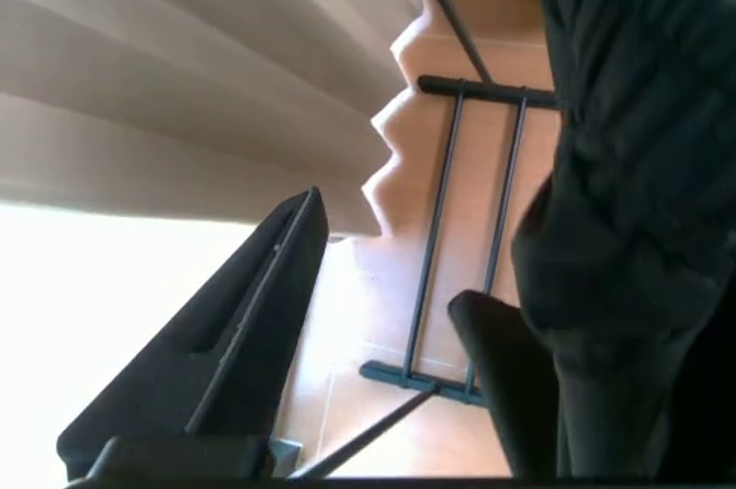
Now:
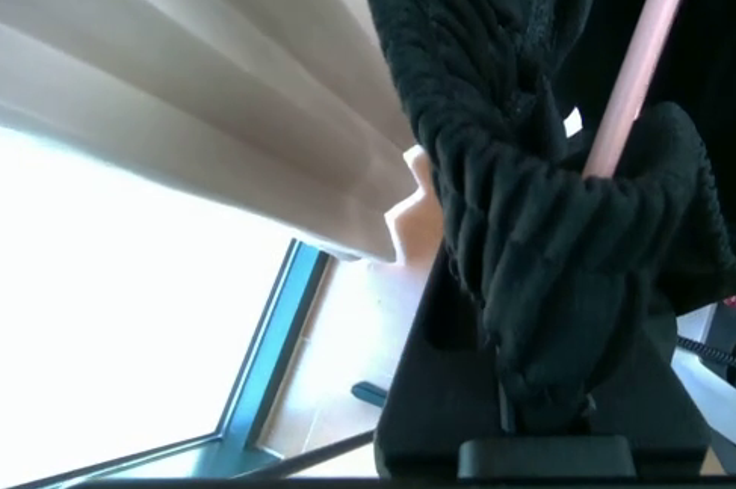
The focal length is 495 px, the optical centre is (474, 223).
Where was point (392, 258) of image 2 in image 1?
[377, 232]
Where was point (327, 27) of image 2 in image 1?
out of view
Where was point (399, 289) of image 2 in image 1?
[393, 261]
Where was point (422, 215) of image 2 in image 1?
[400, 183]
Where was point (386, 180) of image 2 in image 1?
[360, 153]
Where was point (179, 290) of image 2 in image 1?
[160, 304]
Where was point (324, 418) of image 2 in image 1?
[337, 403]
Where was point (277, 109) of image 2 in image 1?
[224, 99]
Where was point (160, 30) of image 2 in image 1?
[62, 32]
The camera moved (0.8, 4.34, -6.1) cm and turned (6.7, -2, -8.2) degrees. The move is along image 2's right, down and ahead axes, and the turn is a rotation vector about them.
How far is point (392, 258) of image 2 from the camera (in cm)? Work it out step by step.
Match in image 1: (377, 232)
Lens distortion: small
Corrected for the turn = (377, 232) rotated by (-6.7, 2, 8.2) degrees = (390, 277)
Disparity in y = 277 - 258 = 19 px
Pixels from centre = 277 - 223 = 54 px
Depth = (focal length * move down - pixels from centre * move ahead) / disparity = (495 * 4.34 - 54 * (-6.1)) / 19 = (2148.3 - (-329.4)) / 19 = 2477.7 / 19 = 130.4 cm
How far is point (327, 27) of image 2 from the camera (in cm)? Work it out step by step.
Match in image 1: out of view, so can't triangulate
Depth by eye ≈ 86.2 cm
